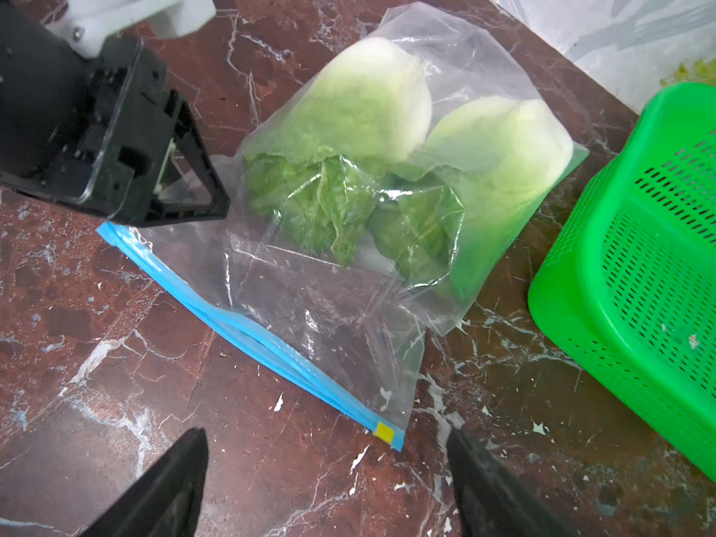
How far away does the point at (524, 135) sit from the point where this was shot? ~230mm
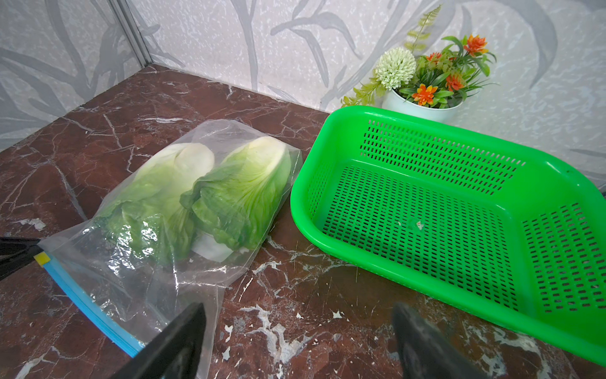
How far away does the point at (49, 287) sit from the point where this was shot? ~288mm
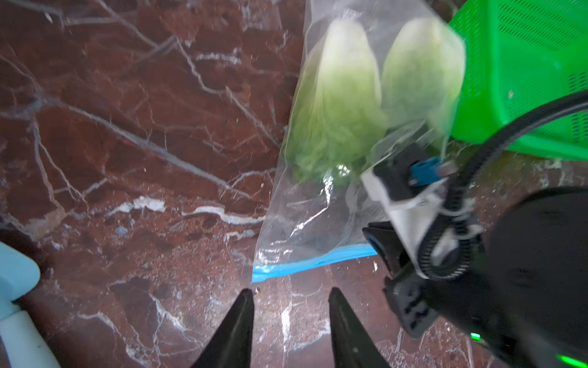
How far away does the point at (471, 349) sit from the point where this was shot? ~321mm
